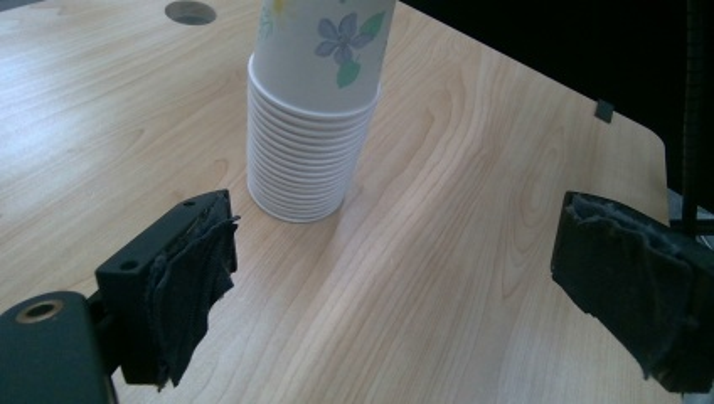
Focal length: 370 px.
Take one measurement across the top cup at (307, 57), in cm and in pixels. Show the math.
Actual span: about 6.2 cm
Edges: (253, 57), (383, 57)
Span in pixels = 383 - 253 = 130 px
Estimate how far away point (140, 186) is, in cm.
23.8
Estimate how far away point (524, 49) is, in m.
0.540
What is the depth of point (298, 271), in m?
0.228
